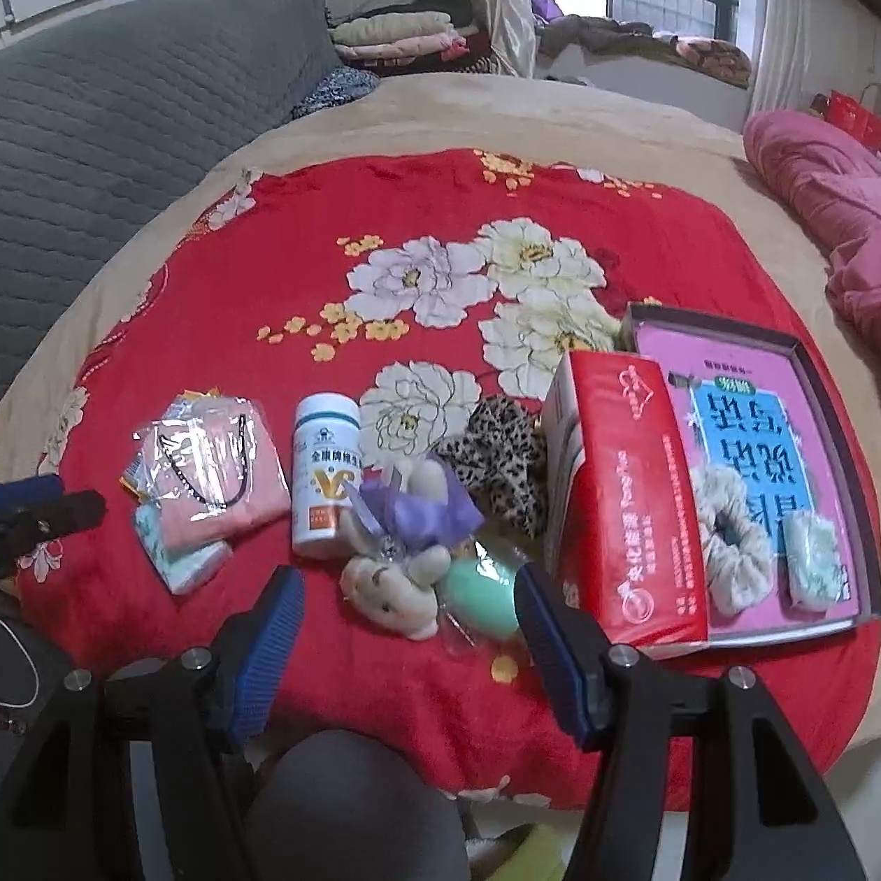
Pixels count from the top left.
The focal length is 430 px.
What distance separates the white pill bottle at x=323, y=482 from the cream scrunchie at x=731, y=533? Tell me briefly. Roughly 289 millimetres.
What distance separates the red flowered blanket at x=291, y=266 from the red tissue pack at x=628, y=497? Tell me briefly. Roughly 450 millimetres.
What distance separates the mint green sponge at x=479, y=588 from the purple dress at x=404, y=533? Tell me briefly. Roughly 54 millimetres.
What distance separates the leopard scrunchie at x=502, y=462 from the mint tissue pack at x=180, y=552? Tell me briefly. Roughly 220 millimetres.
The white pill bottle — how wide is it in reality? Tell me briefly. Close to 47 millimetres.
